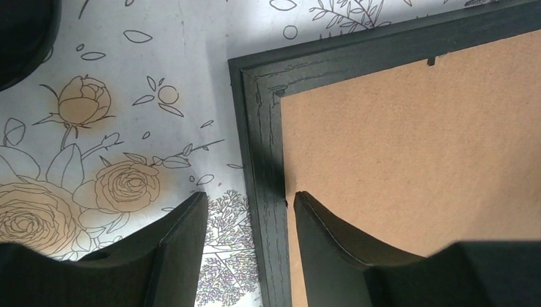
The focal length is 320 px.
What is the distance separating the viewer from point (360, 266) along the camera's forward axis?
59 millimetres

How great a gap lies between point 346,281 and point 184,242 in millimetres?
53

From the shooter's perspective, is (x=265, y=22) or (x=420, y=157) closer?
(x=265, y=22)

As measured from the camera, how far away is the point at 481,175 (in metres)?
0.233

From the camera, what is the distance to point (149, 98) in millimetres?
118

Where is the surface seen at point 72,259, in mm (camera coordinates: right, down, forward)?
(-89, 47, 136)

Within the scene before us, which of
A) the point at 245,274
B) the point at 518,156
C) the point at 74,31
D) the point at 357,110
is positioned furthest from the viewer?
the point at 518,156

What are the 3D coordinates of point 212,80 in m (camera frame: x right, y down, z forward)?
(-0.023, -0.029, 0.125)

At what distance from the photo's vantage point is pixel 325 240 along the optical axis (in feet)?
0.284

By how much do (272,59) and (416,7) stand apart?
7.8cm

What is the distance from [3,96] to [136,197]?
6.0 cm

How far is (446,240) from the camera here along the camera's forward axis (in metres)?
0.260

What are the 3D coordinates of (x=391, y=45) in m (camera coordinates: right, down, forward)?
(0.053, -0.047, 0.139)

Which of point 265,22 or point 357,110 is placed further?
point 357,110

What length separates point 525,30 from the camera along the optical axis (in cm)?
16.8

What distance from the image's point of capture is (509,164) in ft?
0.793

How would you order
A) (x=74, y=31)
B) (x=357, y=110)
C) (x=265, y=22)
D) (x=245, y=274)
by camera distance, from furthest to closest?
(x=245, y=274), (x=357, y=110), (x=265, y=22), (x=74, y=31)

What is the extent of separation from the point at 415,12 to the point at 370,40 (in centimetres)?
3.5

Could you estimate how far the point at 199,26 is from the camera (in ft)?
0.371

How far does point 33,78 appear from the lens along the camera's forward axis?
0.099m

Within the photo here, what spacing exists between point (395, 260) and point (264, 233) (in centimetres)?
10.3

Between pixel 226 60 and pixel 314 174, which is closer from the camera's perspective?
pixel 226 60

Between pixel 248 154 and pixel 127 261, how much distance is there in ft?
0.268
